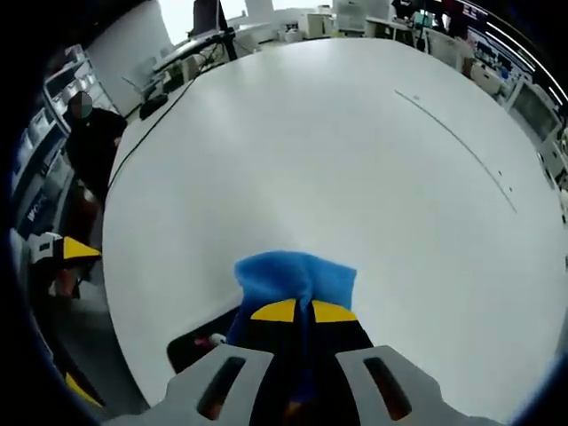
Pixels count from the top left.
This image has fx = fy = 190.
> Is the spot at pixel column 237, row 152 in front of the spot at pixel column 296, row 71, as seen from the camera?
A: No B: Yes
B
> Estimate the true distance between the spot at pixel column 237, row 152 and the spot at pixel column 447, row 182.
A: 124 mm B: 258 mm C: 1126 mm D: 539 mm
B
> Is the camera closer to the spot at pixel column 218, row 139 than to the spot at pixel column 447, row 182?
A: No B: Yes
A
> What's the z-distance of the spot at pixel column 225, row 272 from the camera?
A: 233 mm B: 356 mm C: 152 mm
C
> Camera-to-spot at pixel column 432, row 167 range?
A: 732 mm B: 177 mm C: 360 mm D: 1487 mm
B
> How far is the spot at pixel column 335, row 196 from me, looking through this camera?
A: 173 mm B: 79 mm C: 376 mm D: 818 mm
A
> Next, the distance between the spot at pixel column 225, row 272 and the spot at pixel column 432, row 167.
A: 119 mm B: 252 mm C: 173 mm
B
